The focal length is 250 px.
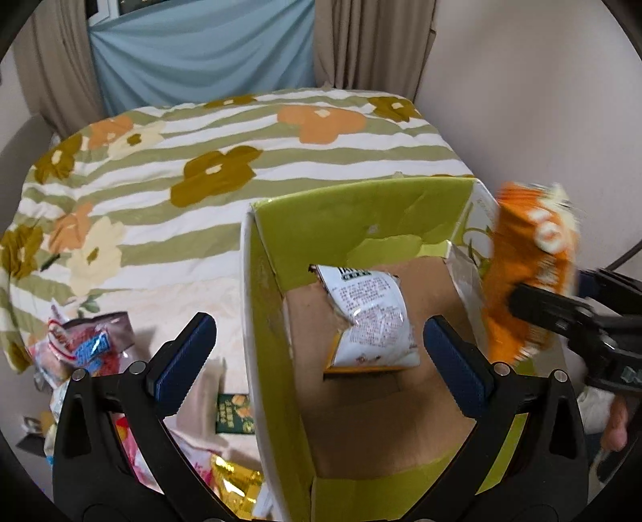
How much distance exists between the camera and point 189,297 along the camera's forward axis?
0.30 metres

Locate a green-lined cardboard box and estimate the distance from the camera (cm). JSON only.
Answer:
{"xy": [353, 224], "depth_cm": 25.4}

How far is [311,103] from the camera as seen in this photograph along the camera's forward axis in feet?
2.89

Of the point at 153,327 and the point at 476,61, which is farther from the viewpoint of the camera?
the point at 476,61

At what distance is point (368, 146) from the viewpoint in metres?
0.76

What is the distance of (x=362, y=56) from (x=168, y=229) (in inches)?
43.18

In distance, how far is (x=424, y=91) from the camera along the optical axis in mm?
1012

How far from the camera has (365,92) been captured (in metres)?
1.03

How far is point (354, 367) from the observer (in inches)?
8.45

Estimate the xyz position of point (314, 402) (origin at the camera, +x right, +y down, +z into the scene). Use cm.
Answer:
(-0.7, 17.2, 23.2)

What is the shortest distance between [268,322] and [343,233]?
0.392 feet

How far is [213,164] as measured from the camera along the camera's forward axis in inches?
26.66

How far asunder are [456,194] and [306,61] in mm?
1140

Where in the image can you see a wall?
(541,100)

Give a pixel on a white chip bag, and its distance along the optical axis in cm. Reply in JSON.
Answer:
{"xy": [372, 317], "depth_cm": 21.4}

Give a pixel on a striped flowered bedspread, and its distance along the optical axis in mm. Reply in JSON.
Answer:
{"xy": [209, 160], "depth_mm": 687}

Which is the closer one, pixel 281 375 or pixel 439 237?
pixel 281 375

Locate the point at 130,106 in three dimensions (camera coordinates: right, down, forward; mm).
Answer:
(-1036, -756, 873)

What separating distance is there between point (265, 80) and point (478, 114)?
1.00 meters

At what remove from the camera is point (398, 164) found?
28.65 inches

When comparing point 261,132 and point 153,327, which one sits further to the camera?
point 261,132
